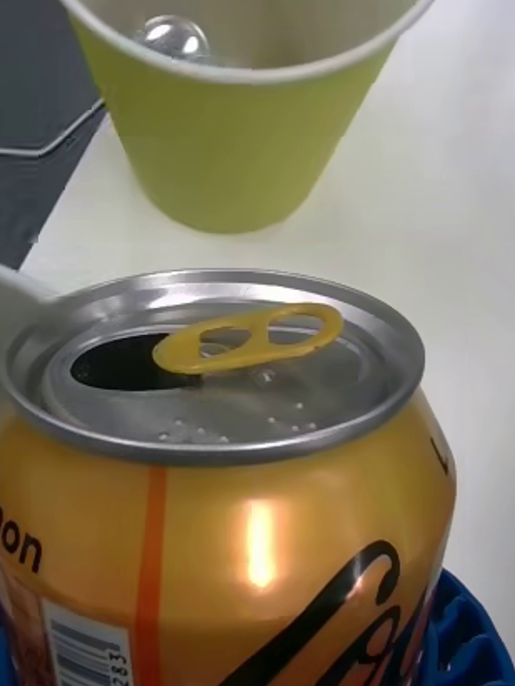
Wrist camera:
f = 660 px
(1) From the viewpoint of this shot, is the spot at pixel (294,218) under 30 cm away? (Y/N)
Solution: N
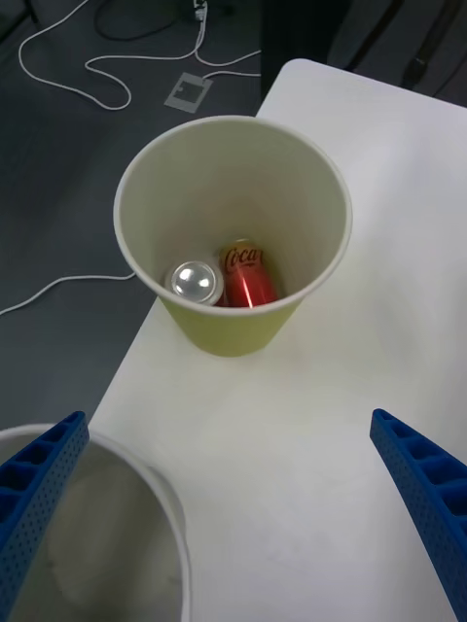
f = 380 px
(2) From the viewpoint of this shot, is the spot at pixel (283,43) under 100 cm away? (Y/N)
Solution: N
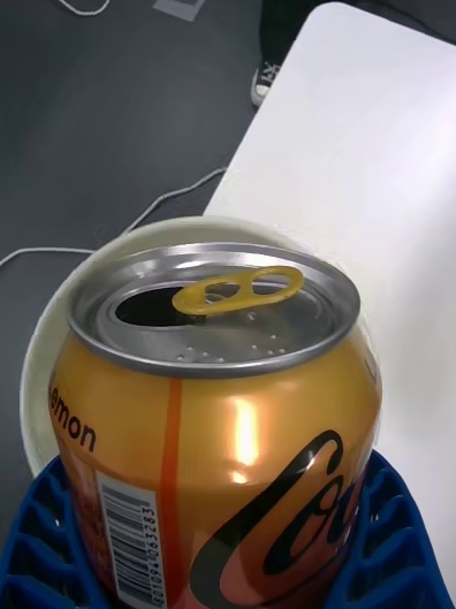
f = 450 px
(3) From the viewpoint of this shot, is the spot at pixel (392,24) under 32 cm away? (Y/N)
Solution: N
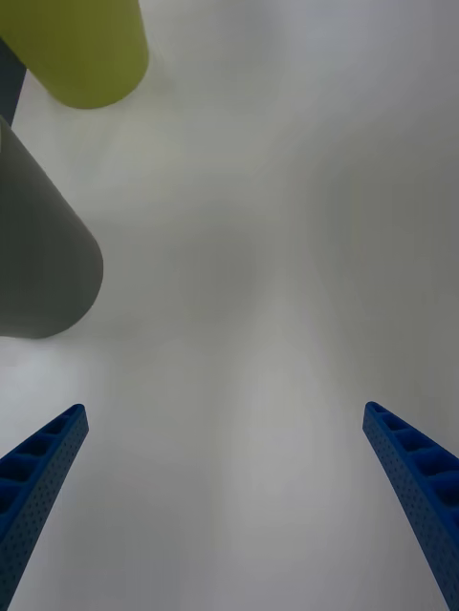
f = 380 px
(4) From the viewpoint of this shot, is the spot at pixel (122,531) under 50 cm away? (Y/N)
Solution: Y
